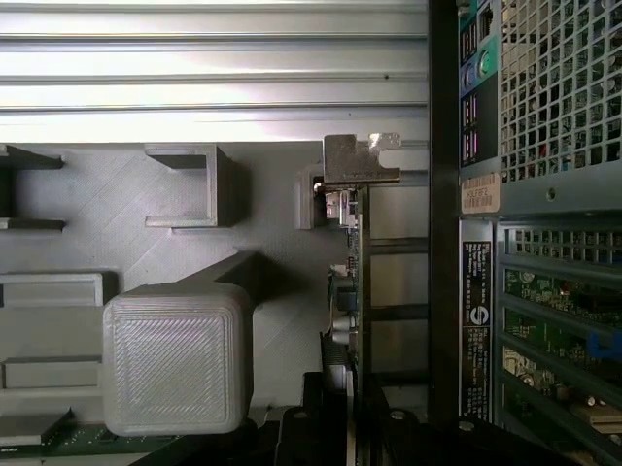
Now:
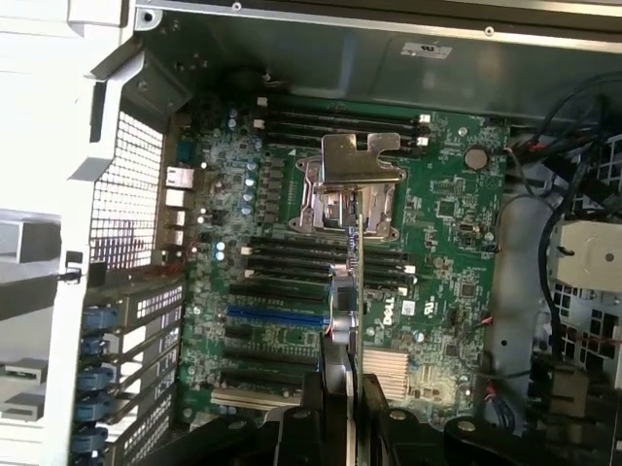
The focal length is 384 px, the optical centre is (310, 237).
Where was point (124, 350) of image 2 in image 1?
out of view
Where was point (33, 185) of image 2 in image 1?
[174, 98]
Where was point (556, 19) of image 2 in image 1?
out of view
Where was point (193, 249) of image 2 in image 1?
hidden
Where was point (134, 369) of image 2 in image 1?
out of view
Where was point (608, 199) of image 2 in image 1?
out of view
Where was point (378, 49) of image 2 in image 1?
out of view
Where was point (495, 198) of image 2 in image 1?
out of view
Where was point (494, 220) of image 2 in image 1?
out of view
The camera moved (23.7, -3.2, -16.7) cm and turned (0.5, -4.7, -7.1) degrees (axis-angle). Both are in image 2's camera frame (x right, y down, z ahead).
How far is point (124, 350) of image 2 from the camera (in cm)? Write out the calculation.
Same point in image 1: out of view, so can't triangulate
Depth by eye ≈ 25.9 cm
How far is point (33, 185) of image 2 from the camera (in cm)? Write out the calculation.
Same point in image 1: (174, 98)
Lens distortion: small
Corrected for the turn = (174, 98) rotated by (-0.5, 4.7, 7.1) degrees = (226, 92)
Shift in x = 226 - 33 = 193 px
Pixels from centre = 226 - 310 = -84 px
Depth = (focal length · move right - pixels from centre · move ahead) / shift = (384 · 23.7 - (-84) · (-16.7)) / 193 = (9100.8 - 1402.8) / 193 = 7698 / 193 = 39.9 cm
